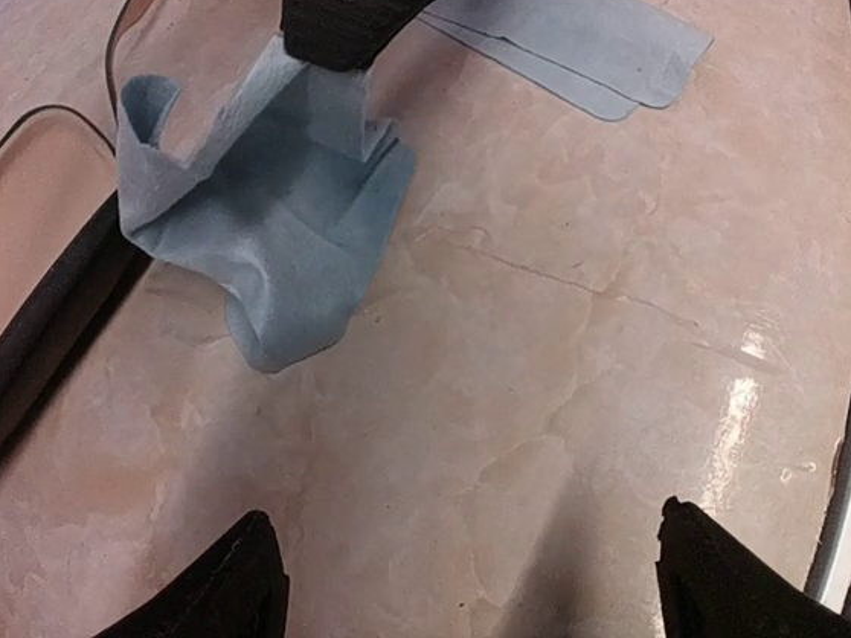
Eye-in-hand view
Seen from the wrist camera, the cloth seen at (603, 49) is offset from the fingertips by 5.8 centimetres right.
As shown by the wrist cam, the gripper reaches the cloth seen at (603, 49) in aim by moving up.
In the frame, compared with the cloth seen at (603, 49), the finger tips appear lower.
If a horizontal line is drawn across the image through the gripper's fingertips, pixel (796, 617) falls below it.
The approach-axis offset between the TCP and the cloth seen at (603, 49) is 16.5 centimetres.
